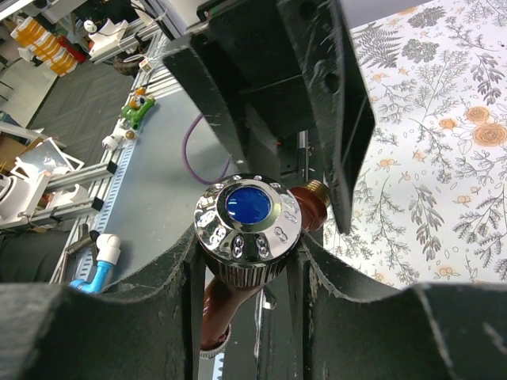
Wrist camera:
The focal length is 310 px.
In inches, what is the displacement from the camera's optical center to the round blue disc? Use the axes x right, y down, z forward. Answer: (0.0, 0.2, 4.7)
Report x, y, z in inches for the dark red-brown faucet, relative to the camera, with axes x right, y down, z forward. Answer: (0.0, 0.4, 4.5)
